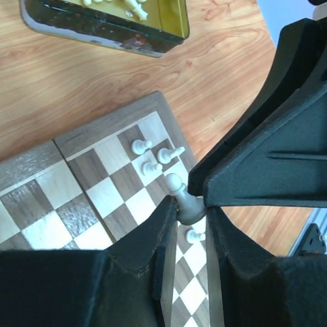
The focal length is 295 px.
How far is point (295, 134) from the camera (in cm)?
14.0
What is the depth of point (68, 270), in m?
0.033
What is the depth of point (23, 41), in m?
0.275
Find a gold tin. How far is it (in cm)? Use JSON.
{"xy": [103, 20], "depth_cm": 28.5}
